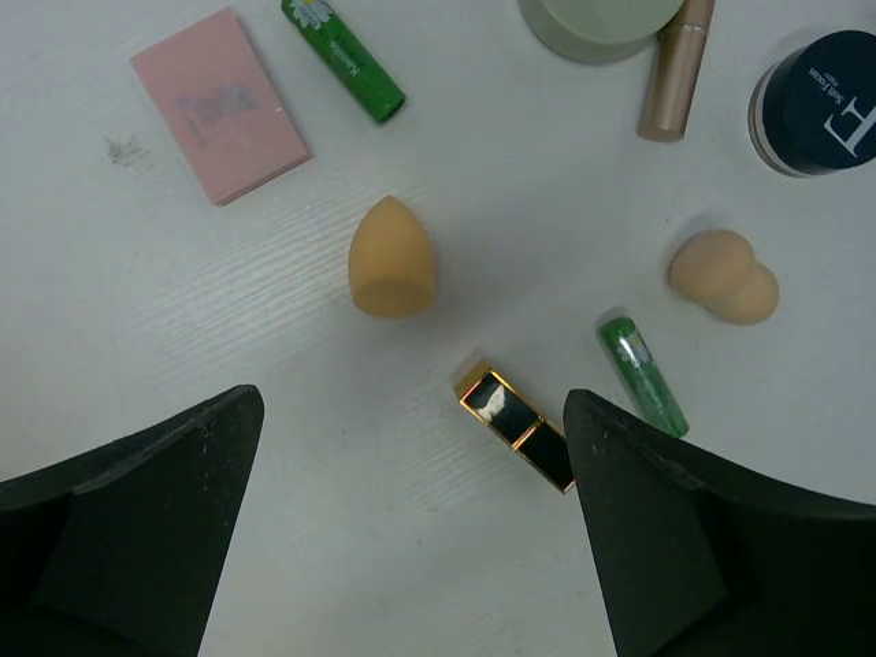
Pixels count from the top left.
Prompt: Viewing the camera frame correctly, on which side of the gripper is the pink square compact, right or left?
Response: left

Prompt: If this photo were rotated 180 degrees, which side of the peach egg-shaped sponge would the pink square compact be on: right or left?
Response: right

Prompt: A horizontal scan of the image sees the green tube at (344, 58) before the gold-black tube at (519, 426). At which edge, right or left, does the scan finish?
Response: right

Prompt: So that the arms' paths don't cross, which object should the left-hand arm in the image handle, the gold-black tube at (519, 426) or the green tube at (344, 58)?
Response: the green tube

